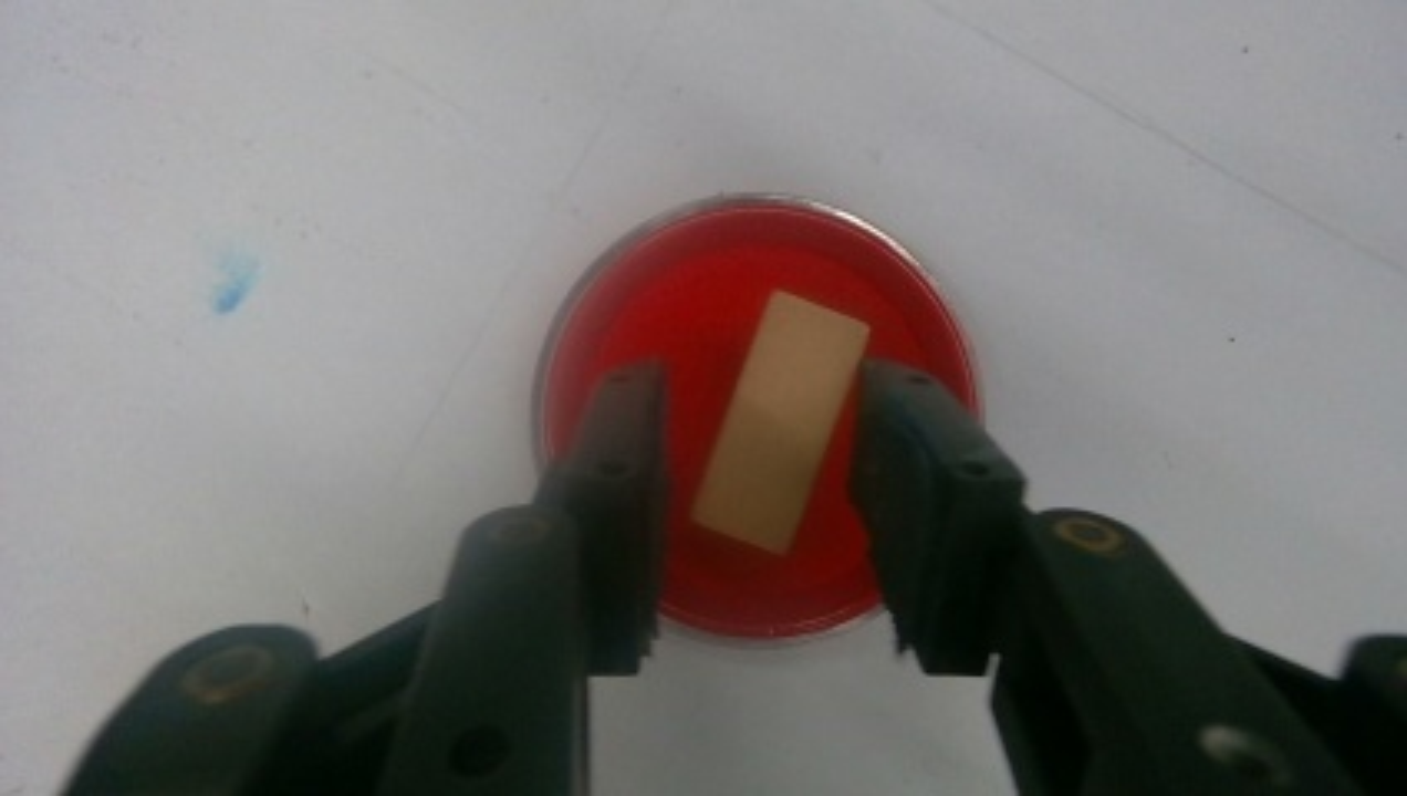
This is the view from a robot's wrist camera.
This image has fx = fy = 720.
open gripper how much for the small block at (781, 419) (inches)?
0.6 inches
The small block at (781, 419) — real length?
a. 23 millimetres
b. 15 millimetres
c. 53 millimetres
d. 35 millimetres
d
